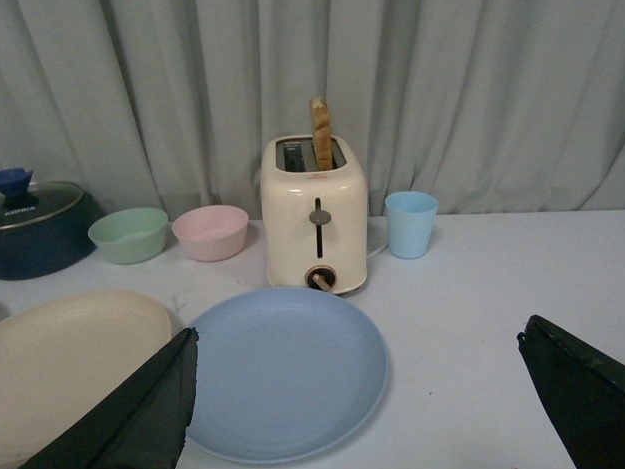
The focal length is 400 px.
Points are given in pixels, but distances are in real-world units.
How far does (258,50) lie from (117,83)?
213 millimetres

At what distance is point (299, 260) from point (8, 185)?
0.449 m

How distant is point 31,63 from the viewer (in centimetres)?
56.9

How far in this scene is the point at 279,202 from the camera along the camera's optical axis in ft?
1.508

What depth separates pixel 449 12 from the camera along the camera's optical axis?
1.746ft

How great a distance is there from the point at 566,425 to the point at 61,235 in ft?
2.180

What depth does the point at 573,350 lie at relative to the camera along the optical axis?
3.16 inches

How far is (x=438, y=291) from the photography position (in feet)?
1.764

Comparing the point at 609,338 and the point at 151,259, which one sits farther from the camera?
the point at 151,259

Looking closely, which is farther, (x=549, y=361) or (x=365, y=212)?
(x=365, y=212)

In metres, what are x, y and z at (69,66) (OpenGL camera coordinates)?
(-0.342, 0.237, -0.558)

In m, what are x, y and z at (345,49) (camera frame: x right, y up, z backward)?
(0.045, 0.254, -0.548)

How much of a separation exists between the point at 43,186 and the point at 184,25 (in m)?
0.358

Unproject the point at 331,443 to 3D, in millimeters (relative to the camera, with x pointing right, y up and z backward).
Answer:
(16, -177, -333)

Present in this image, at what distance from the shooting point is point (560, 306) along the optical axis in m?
0.505

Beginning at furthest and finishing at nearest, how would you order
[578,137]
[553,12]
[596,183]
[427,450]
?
[596,183] > [578,137] > [553,12] > [427,450]

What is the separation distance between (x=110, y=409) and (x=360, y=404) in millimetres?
336

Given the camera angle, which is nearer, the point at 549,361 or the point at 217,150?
the point at 549,361

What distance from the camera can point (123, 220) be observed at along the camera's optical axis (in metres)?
0.673

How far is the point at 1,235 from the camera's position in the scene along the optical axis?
0.539 meters

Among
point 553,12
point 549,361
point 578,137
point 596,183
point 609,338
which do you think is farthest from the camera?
point 596,183

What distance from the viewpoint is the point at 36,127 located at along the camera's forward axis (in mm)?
612

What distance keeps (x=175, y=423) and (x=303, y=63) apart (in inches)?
22.06
